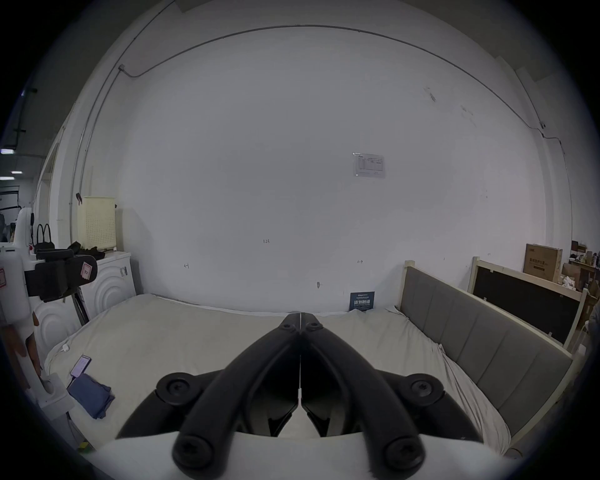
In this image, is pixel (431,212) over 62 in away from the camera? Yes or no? No
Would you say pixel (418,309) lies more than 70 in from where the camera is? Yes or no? No
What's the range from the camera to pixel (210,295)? Approx. 45.5 in
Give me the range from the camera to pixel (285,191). Approx. 42.3 in
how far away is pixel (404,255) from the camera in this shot Approx. 42.7 in
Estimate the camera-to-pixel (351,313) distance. Approx. 41.0 in
